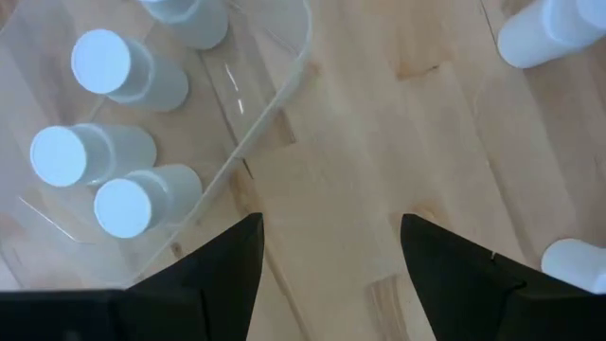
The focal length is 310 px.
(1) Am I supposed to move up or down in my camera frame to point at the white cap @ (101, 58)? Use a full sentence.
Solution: In the gripper's camera frame, the direction toward the white cap @ (101, 58) is up.
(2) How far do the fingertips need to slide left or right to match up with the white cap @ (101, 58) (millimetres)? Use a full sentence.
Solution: The sideways correction needed to align the end effector with the white cap @ (101, 58) is 130mm left.
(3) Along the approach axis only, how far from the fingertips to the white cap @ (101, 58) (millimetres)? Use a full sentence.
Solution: Along the tool axis, the white cap @ (101, 58) sits beyond the tool tip by 93mm.
